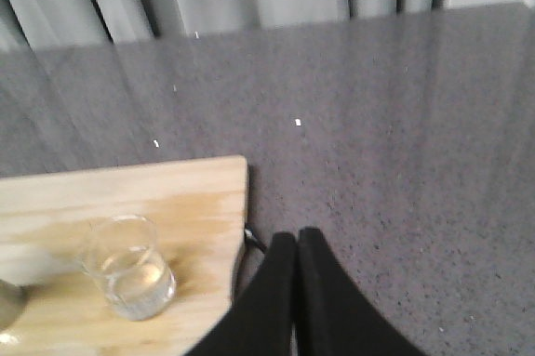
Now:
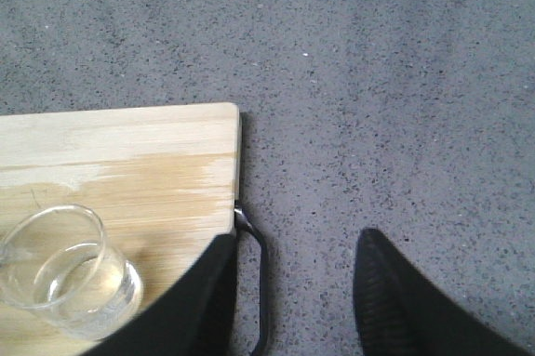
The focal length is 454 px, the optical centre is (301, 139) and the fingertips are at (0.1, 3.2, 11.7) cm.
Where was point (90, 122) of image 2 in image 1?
[133, 174]
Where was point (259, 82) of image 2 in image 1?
[262, 143]
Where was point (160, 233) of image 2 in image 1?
[188, 247]
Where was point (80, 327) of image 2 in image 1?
[132, 302]
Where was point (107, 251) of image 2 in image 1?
[154, 253]
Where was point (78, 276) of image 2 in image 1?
[133, 264]
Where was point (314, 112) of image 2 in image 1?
[306, 162]
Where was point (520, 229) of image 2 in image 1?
[464, 236]
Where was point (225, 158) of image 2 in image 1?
[237, 194]
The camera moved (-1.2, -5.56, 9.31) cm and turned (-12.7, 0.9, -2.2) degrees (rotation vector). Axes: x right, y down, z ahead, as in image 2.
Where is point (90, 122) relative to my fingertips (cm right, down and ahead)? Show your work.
Same point in image 1: (133, 174)
Lens distortion: small
Without the rotation = (133, 174) rotated by (12.7, -0.9, 2.2) degrees = (124, 66)
Disparity in y = 66 - 122 = -56 px
Pixels from centre = 66 - 139 = -73 px
Depth = (focal length × move down - pixels from centre × move ahead) / disparity = (454 × (-5.56) - (-73) × 9.31) / (-56) = (-2524.24 - (-679.63)) / (-56) = -1844.61 / (-56) = 32.9 cm
Right of the camera ≈ -15.1 cm
Down from the camera ≈ -1.3 cm
From the fingertips = (right, down, depth) - fingertips = (-15.1, -1.3, 32.9) - (0.1, 3.2, 11.7) = (-15.2, -4.5, 21.2) cm
If I closed now, would that point be between the fingertips? no
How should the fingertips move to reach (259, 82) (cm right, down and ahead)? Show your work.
Same point in image 1: (262, 143)
Lens distortion: small
Without the rotation = (262, 143) rotated by (12.7, -0.9, 2.2) degrees = (256, 39)
Disparity in y = 39 - 82 = -43 px
Pixels from centre = 39 - 139 = -100 px
Depth = (focal length × move down - pixels from centre × move ahead) / disparity = (454 × (-5.56) - (-100) × 9.31) / (-43) = (-2524.24 - (-931)) / (-43) = -1593.24 / (-43) = 37.1 cm
Right of the camera = (x - centre x) × depth / focal length = (259 - 301) × 37.1 / 454 = -3.4 cm
Down from the camera = (y - centre y) × depth / focal length = (82 - 139) × 37.1 / 454 = -4.7 cm
From the fingertips = (right, down, depth) - fingertips = (-3.4, -4.7, 37.1) - (0.1, 3.2, 11.7) = (-3.5, -7.9, 25.4) cm
If I closed now, would that point be between the fingertips? no
